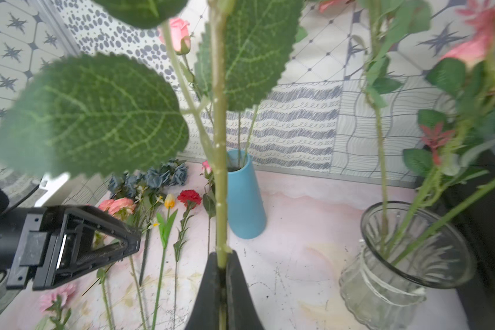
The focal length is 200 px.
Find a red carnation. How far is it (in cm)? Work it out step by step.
Position in the image: (189, 195)
Opposite edges: (178, 199), (200, 196)
Span in pixels = √((200 - 178)² + (199 - 196)²) = 22 px
Actual span ≈ 6.9 cm
Depth = focal length × actual span / span in pixels = 200 × 6.9 / 22 = 62.7 cm
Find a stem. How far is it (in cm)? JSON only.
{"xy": [138, 292], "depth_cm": 46.1}
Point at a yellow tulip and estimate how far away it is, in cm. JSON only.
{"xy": [170, 200], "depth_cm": 61.7}
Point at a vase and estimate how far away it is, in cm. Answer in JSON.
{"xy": [246, 210], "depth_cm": 42.7}
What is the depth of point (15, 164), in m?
0.050
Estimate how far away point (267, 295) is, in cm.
40.5
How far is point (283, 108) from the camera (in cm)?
52.7
